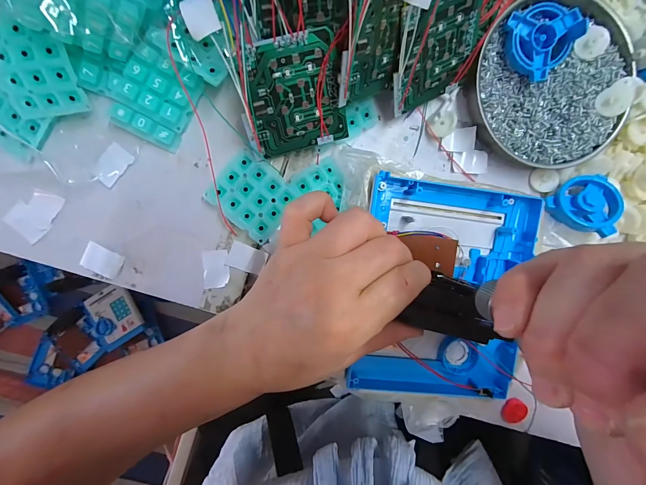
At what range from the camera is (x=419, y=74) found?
23.0 centimetres

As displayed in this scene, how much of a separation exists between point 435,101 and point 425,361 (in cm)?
21.7

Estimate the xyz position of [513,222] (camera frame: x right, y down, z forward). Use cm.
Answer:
(15.1, -1.6, 24.3)

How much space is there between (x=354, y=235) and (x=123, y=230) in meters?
0.187

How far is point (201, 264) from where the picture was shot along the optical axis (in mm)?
243

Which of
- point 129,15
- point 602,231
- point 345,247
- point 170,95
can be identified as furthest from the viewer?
point 602,231

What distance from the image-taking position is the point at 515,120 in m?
0.267

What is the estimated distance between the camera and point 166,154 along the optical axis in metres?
0.237

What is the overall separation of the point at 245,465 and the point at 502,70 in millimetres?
436

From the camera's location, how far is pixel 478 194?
0.239 metres

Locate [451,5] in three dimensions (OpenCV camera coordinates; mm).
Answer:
(86, -158, 204)

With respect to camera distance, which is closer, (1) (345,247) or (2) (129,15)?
(1) (345,247)

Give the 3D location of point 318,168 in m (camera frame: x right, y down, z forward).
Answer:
(-0.004, -0.060, 0.248)

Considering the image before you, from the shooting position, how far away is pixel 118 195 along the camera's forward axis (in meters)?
0.236

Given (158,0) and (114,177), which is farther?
(114,177)

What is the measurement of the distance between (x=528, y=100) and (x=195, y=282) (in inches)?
12.63

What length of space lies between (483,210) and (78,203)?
12.43 inches

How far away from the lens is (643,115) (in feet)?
0.842

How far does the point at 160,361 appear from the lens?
19.2 cm

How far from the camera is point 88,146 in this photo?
0.768ft

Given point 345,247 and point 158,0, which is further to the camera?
point 158,0

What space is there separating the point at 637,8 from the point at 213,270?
42.9 cm

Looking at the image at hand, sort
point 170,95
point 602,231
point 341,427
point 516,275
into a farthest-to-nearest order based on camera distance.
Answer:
point 341,427 → point 602,231 → point 170,95 → point 516,275
